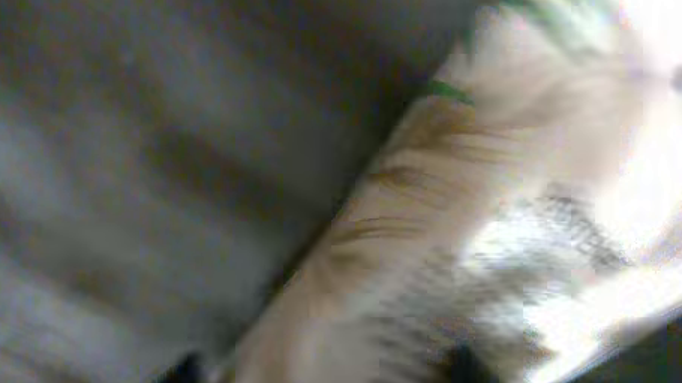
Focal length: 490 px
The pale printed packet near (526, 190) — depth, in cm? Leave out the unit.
7.9

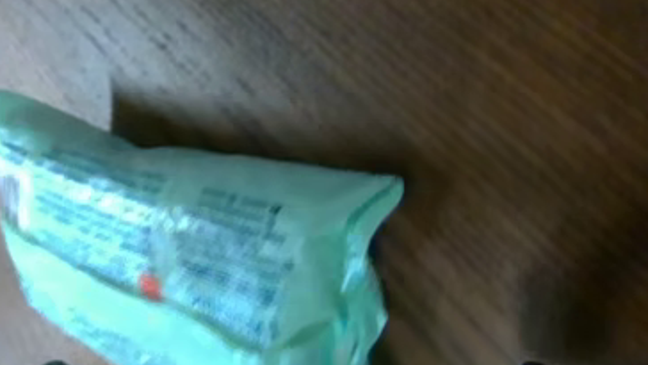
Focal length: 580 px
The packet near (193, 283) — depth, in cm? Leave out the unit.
10.1

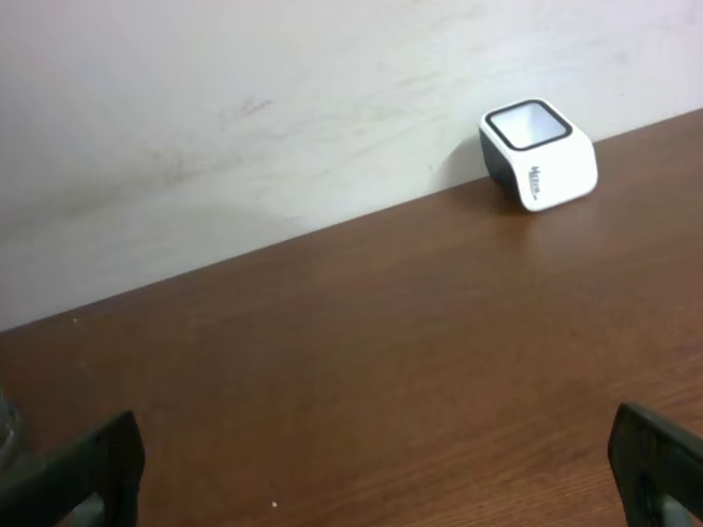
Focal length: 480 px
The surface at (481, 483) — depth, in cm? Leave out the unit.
26.5

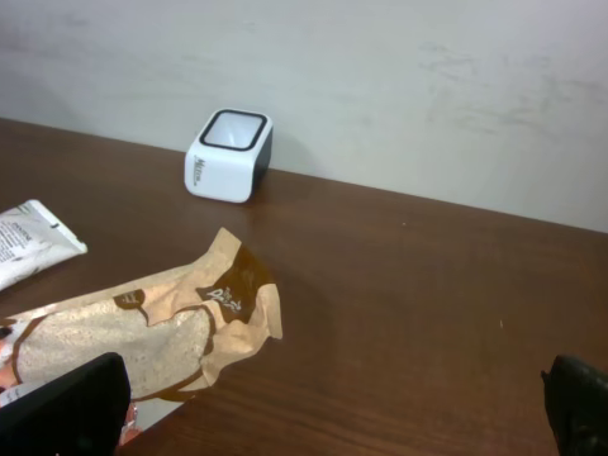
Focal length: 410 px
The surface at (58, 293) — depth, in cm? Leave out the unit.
36.9

